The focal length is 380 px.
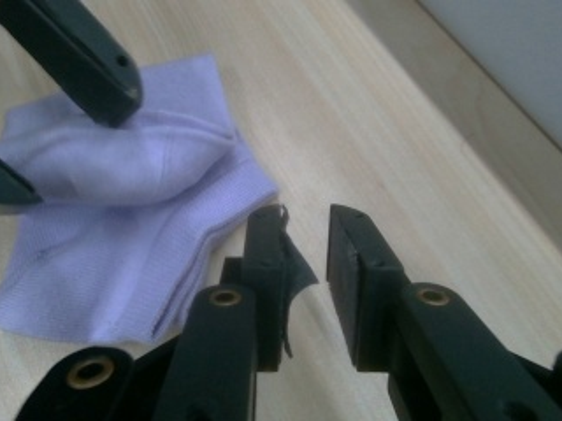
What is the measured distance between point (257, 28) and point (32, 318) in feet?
0.495

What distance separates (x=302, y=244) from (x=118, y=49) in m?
0.084

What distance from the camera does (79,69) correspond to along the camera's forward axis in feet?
0.322

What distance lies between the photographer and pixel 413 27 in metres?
0.181

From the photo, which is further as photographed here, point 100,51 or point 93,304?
point 93,304

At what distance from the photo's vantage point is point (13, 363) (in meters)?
0.120

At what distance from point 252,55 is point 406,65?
0.228 feet

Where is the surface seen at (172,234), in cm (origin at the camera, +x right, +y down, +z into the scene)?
(-3.7, 0.8, 12.9)

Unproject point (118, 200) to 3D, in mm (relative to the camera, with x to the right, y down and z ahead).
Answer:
(-53, -3, 122)

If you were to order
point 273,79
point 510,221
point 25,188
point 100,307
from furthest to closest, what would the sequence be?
point 273,79
point 510,221
point 100,307
point 25,188

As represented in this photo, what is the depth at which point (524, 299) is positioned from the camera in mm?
133

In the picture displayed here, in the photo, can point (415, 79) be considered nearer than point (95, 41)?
No

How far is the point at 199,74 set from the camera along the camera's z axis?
15.3cm

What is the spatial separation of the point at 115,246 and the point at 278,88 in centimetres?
9.3

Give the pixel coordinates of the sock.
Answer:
[118, 218]

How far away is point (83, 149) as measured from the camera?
0.384 feet

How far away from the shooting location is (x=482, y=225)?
0.469ft

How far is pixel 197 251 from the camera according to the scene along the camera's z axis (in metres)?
0.126
